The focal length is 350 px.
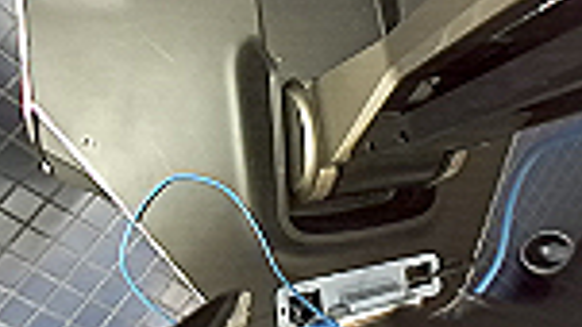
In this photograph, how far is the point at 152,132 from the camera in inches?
13.16

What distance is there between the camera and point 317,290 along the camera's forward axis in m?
0.387

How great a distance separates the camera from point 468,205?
47.2cm

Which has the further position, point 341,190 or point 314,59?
point 314,59

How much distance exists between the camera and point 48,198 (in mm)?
587

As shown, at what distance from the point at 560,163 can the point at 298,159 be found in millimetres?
1127

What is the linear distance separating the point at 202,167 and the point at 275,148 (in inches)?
3.06

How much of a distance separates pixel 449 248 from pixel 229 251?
29.5cm

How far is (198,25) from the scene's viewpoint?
1.177 feet

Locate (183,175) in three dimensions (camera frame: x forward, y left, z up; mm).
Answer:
(326, 102, -11)

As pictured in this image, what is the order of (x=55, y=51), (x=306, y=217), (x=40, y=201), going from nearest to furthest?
(x=55, y=51) < (x=306, y=217) < (x=40, y=201)

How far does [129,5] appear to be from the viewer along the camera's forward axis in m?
0.339

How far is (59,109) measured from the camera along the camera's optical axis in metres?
0.309

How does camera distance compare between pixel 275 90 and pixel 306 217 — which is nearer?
pixel 275 90

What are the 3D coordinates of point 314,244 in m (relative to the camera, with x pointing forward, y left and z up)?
(0.387, -0.026, -0.091)

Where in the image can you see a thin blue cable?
[198,178]

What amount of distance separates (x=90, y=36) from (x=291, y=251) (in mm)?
293

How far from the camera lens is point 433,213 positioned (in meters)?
0.418
